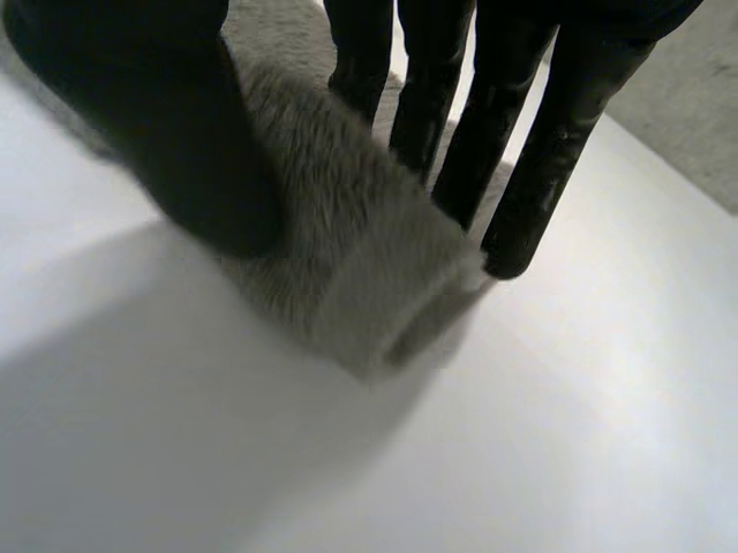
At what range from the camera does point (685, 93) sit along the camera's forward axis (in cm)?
54.6

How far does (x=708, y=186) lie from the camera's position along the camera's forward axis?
570 mm

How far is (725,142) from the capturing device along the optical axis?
1.785 ft

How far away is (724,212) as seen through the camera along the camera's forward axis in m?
0.551

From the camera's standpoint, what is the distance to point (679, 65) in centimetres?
53.9

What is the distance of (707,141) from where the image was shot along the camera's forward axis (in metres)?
0.553

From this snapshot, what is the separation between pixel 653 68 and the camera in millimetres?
554
